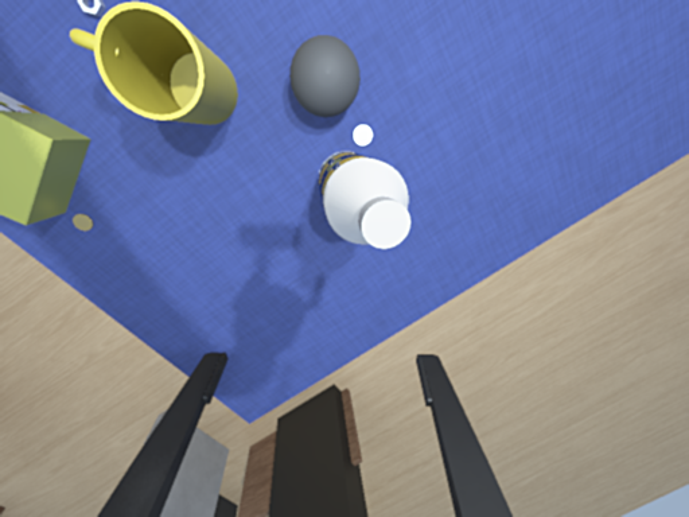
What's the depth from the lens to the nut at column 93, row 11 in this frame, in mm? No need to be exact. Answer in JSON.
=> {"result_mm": 258}
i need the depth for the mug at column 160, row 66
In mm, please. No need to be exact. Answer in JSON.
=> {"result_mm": 263}
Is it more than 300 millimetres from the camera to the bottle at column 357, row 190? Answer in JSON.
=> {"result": false}
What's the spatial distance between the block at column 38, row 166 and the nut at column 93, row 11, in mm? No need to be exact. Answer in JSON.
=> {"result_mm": 145}
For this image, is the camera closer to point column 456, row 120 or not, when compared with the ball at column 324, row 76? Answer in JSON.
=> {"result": false}
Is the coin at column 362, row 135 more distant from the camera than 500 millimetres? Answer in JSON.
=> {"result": false}
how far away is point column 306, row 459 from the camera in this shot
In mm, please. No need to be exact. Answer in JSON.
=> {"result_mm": 1408}
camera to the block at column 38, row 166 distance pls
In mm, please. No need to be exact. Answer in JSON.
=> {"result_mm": 260}
